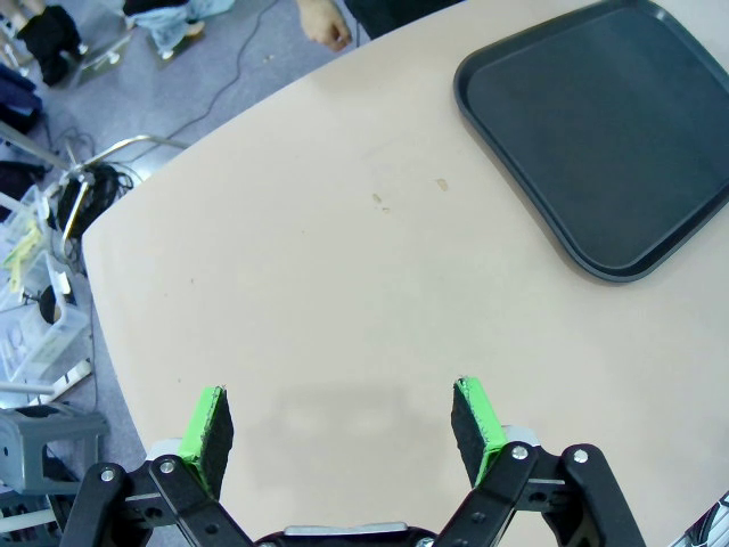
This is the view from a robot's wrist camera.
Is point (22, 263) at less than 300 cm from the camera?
Yes

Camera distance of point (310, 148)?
About 37.1 cm

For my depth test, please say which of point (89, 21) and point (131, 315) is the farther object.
Point (89, 21)

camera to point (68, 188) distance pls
About 142.1 cm

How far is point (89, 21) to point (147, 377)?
About 280.7 cm

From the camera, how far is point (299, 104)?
About 38.5 cm

